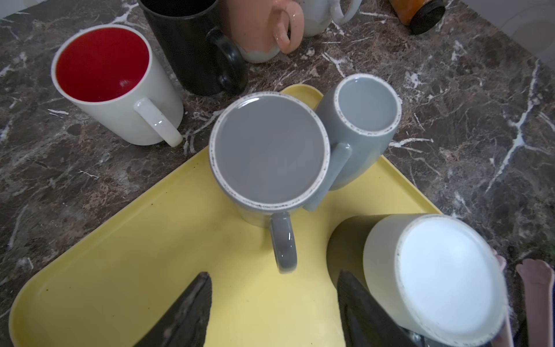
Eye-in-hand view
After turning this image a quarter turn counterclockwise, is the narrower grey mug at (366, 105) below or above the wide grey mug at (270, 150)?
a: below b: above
b
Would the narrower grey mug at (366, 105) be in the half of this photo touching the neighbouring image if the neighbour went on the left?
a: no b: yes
a
